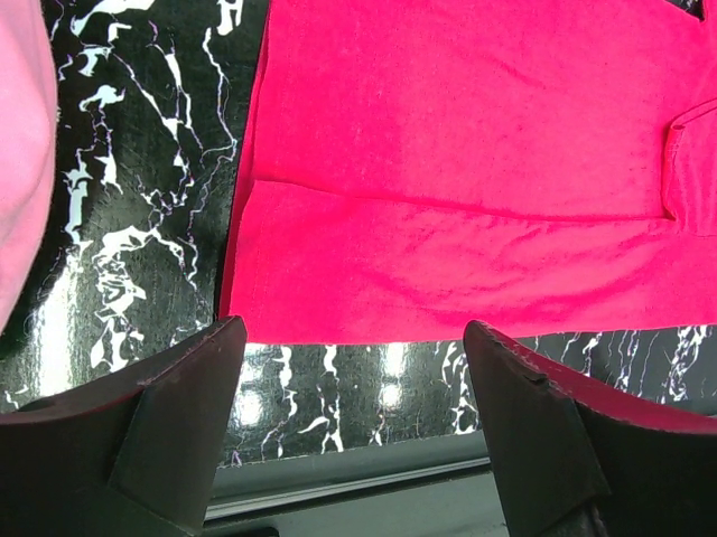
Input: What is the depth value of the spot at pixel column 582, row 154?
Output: About 38.6 cm
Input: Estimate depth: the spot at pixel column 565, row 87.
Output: About 36.7 cm
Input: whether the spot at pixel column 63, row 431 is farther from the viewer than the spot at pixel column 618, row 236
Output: No
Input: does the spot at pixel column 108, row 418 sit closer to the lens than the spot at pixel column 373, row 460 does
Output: Yes
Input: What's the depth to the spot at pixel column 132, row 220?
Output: About 24.8 cm
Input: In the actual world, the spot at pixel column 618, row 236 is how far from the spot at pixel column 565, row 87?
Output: About 15.4 cm
